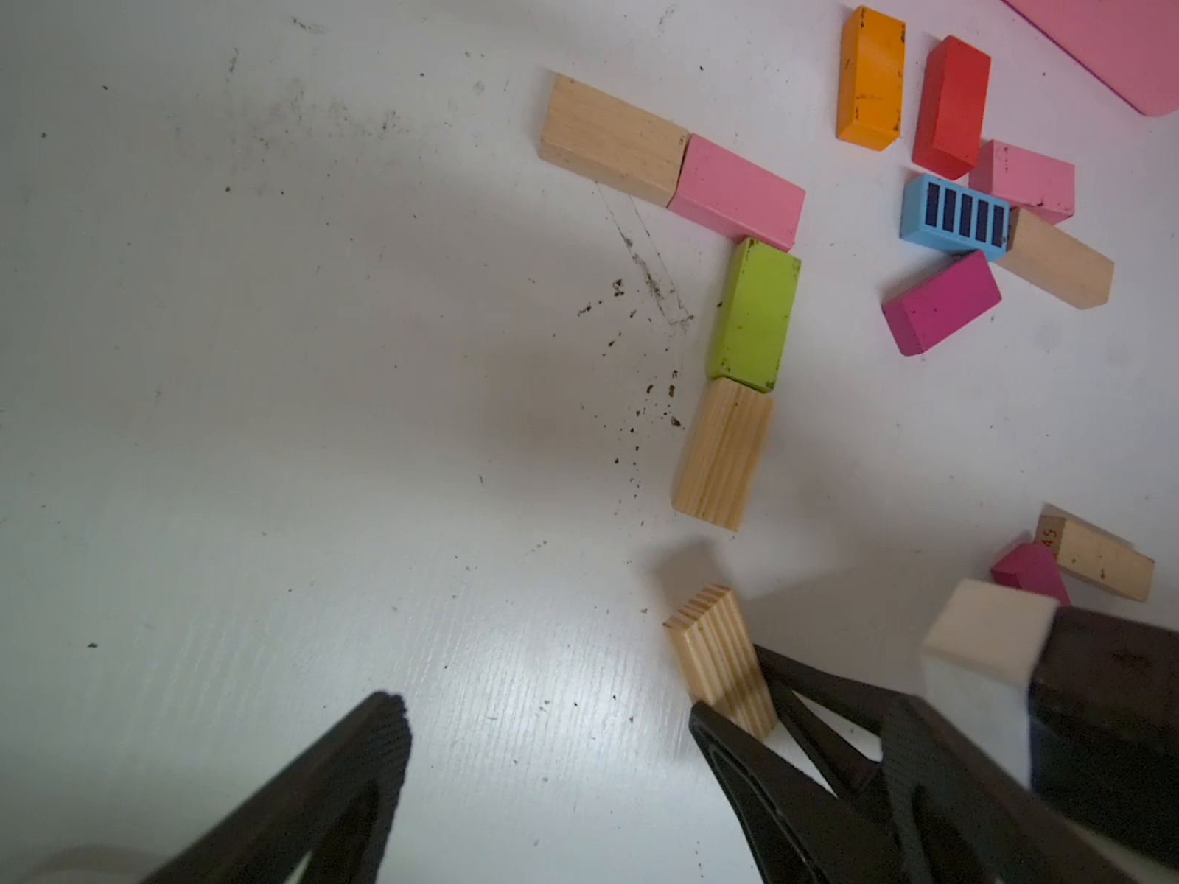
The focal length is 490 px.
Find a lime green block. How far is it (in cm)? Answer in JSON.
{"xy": [755, 312], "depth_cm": 22.1}
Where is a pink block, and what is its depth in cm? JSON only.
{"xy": [737, 190], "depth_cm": 22.1}
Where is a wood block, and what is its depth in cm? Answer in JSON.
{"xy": [724, 454], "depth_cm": 21.6}
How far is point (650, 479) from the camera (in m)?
0.221
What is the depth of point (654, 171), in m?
0.211
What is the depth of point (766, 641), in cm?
23.3
